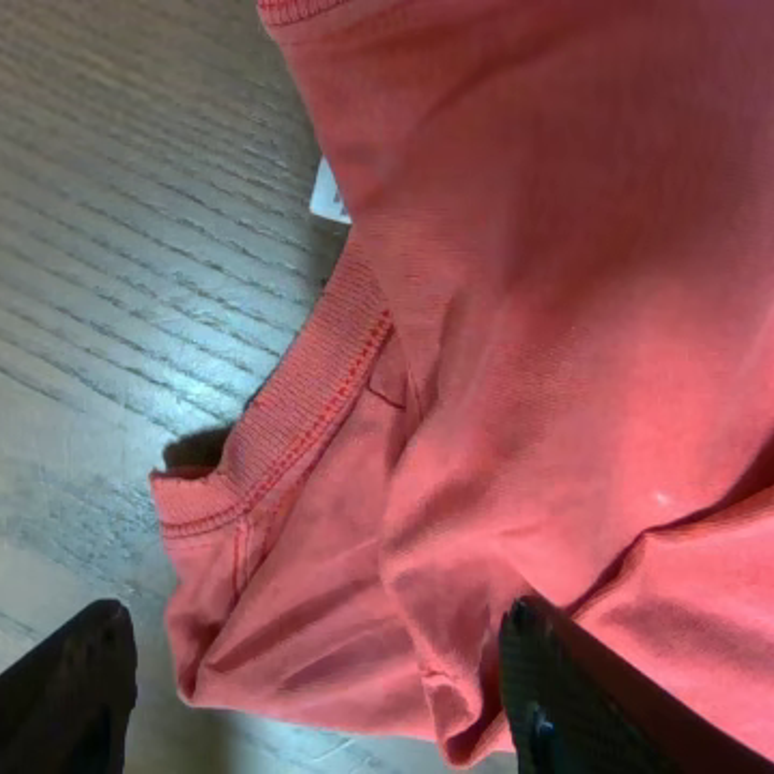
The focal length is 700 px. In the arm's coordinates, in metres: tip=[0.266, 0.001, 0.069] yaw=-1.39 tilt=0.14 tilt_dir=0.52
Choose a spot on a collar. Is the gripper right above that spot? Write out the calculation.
Collar: at (293, 431)
Spot straight below the gripper: (330, 425)
Gap right in the picture ≈ -0.009 m
Gap up in the picture ≈ -0.001 m
Picture right, in the arm's axes = (cos(yaw), sin(yaw)) = (cos(-1.39), sin(-1.39)) = (0.180, -0.984)
Picture up, in the arm's axes = (-sin(yaw), cos(yaw)) = (0.984, 0.180)
Move = gap right · picture right + gap up · picture up = -0.009 · (0.180, -0.984) + (-0.001) · (0.984, 0.180) = (-0.003, 0.009) m
Goal = tip + move = (0.266, 0.001) + (-0.003, 0.009) = (0.263, 0.010) m
Length of the move = √((-0.003)² + 0.009²) = 0.009 m
Lined up (within 0.02 m)? 0.009 < 0.02, so yes
